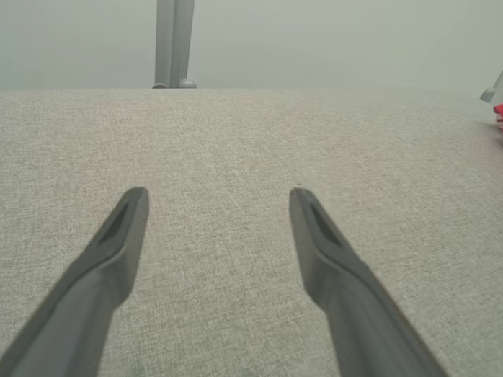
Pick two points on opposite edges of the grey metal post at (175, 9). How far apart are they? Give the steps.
Actual span ≈ 7.1 cm
Edges: (156, 9), (193, 10)
Apparent span = √((193 − 156)² + (10 − 9)²) = 37 px
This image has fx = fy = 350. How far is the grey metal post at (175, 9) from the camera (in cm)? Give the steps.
Distance = focal length × actual span / apparent span = 350 × 7.1 / 37 = 67.2 cm
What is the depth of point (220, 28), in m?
0.698
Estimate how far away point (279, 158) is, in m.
0.286
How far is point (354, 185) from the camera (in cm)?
26.8
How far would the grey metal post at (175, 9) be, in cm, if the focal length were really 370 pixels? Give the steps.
Distance = focal length × actual span / apparent span = 370 × 7.1 / 37 = 71.0 cm
